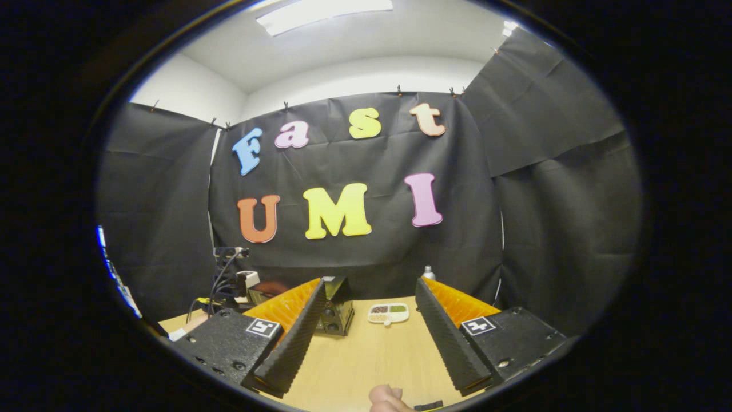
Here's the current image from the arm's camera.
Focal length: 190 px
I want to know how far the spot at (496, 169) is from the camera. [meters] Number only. 0.834
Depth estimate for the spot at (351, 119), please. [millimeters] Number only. 1010
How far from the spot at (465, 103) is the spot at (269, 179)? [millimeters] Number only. 1428
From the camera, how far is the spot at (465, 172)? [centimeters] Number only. 91.1
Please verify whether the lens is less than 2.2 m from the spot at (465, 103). Yes.
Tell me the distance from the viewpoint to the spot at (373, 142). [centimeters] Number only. 97.6
